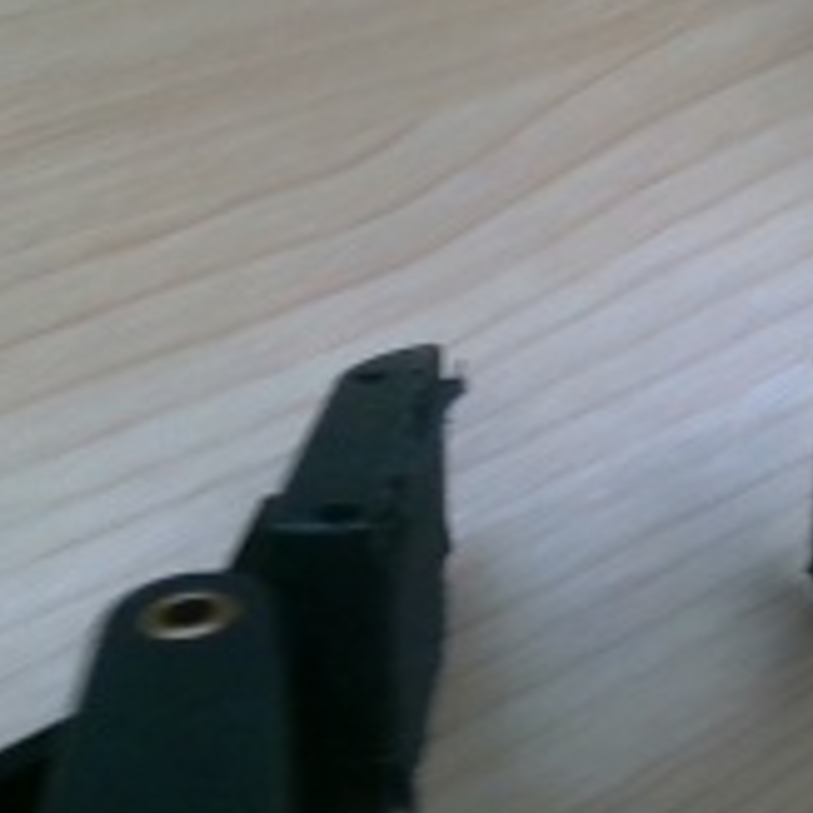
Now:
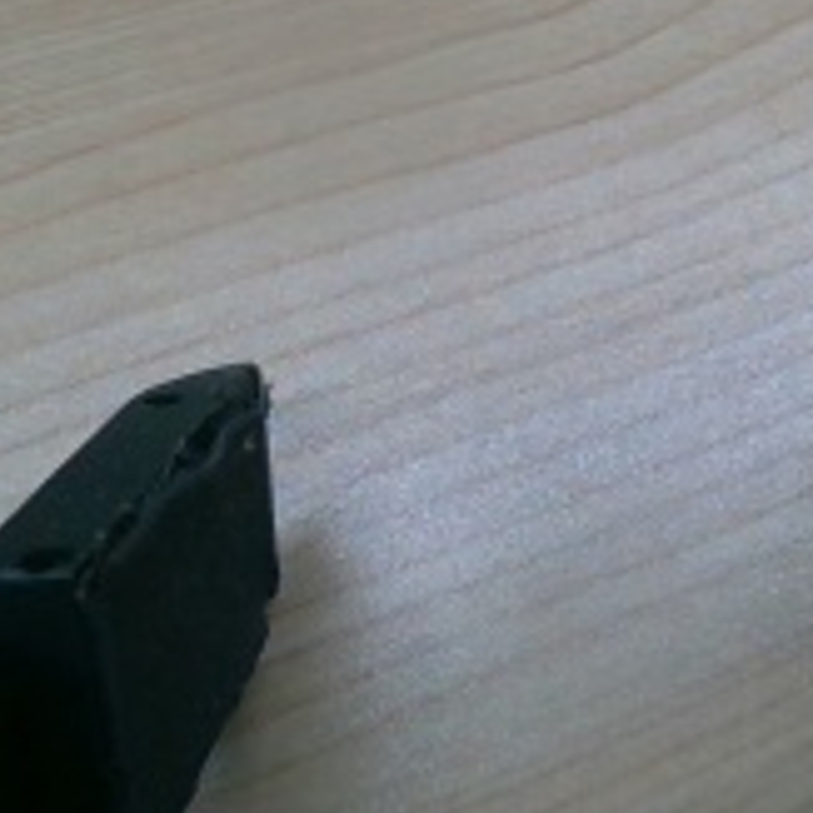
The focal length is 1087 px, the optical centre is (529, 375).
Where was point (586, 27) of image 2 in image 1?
[379, 177]
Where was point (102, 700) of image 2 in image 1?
on the gripper
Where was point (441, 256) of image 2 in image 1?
[226, 428]
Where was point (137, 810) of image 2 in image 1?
on the gripper
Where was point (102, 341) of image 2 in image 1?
out of view
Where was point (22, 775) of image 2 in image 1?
on the gripper
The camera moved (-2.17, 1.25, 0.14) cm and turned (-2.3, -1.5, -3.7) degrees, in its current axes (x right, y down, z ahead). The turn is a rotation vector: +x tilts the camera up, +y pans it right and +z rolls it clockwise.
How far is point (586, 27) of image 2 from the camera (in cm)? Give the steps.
Match in image 1: (379, 177)
Lens distortion: small
Without the rotation = (379, 177) rotated by (2.3, 1.5, 3.7) degrees = (421, 124)
Disparity in x = 421 - 586 = -165 px
Pixels from centre = 421 - 529 = -108 px
Depth = (focal length · move right - pixels from centre · move ahead) / disparity = (1087 · (-2.17) - (-108) · 0.14) / (-165) = (-2358.79 - (-15.12)) / (-165) = -2343.67 / (-165) = 14.2 cm
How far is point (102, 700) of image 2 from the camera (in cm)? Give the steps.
Match in image 1: it moves with the camera, so can't triangulate
Estimated depth ≈ 6.5 cm
